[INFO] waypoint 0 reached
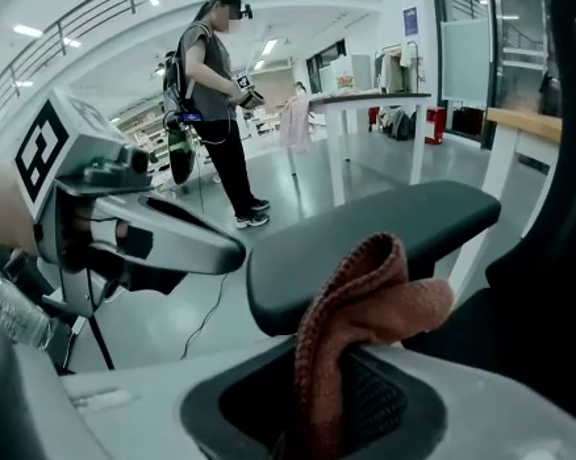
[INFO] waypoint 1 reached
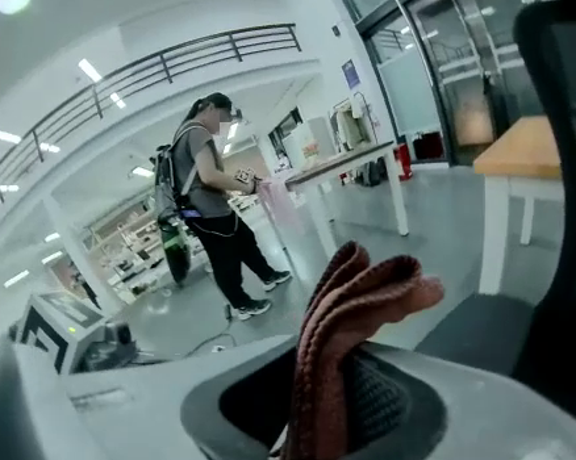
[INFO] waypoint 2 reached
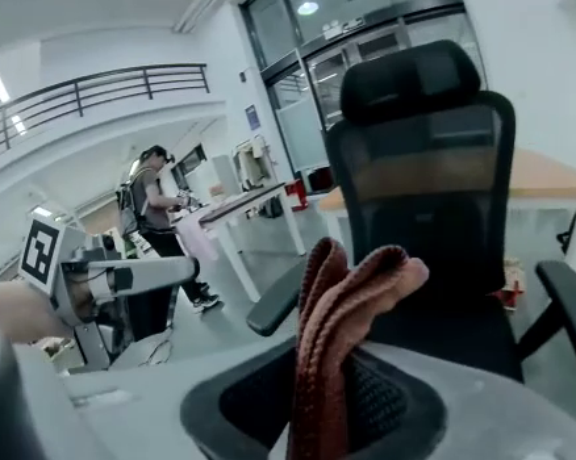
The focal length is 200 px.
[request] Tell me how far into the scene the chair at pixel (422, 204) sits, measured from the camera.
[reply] 43.4cm.
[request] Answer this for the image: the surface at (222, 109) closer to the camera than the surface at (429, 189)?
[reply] No.
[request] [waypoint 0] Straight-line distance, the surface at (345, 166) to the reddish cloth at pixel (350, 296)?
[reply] 224.3cm.
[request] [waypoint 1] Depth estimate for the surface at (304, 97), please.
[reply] 398.4cm.
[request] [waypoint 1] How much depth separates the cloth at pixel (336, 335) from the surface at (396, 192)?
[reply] 122.9cm.
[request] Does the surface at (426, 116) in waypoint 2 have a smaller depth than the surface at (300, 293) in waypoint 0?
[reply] No.
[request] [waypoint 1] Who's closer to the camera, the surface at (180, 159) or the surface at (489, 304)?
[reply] The surface at (489, 304).
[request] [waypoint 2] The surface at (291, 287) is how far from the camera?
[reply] 39.3cm.
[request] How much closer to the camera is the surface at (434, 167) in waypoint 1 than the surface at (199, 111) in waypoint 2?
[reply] 95.8cm.
